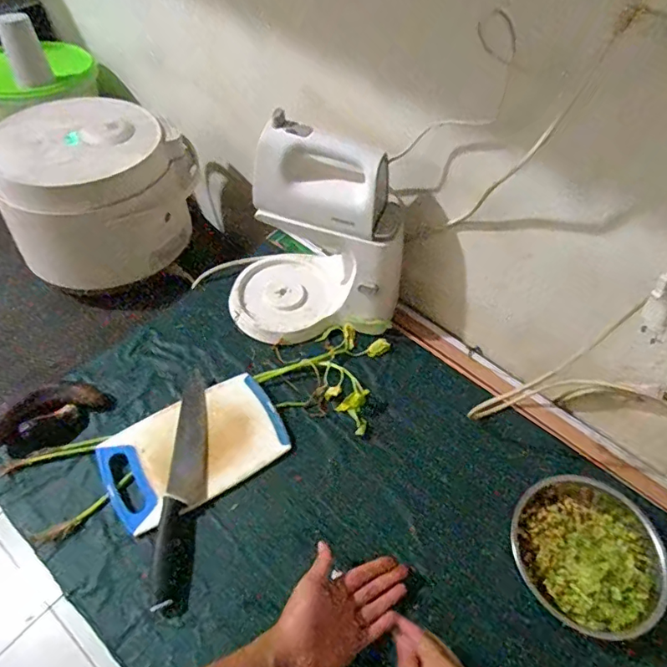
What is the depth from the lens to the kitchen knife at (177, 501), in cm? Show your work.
Edges: (199, 372), (155, 613)
Actual size across the view: about 32.4 cm
Size in the image = sqrt((199 - 155)^2 + (613 - 372)^2) = 245 px
Focal length: about 510 px
Distance = focal length * actual size / size in the image = 510 * 32.4 / 245 = 67.4 cm
